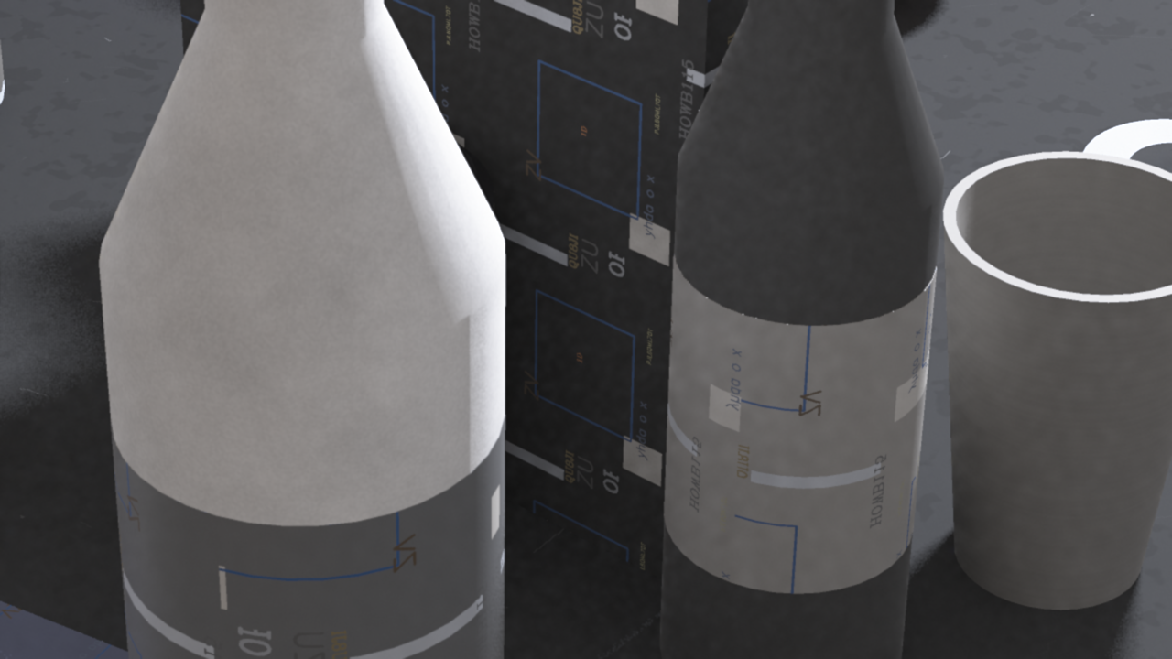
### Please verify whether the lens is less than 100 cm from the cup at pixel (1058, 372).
Yes.

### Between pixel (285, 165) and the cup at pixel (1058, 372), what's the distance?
26.5 cm.

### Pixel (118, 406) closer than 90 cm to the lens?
Yes.

